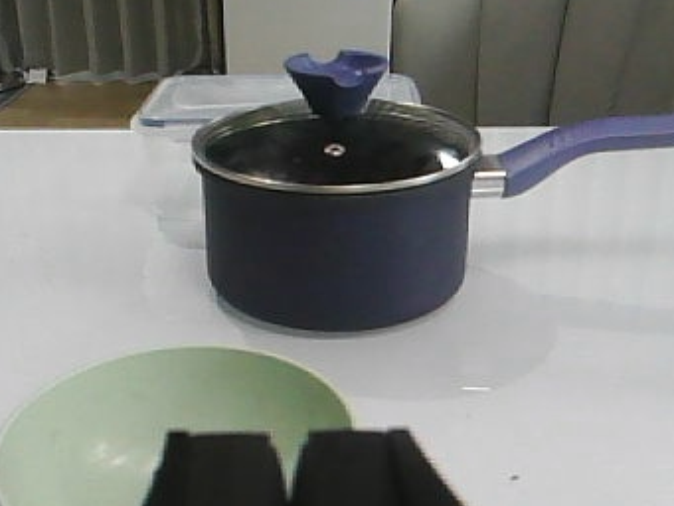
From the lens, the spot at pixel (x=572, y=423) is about 47.7 cm away.
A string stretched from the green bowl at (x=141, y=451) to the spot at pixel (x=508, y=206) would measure 38.9 cm.
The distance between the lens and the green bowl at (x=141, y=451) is 44.1 cm.
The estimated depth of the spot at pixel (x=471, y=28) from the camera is 159.3 cm.
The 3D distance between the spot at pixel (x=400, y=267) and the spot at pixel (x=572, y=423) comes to 12.5 cm.
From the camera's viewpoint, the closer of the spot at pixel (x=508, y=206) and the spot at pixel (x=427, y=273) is the spot at pixel (x=427, y=273).
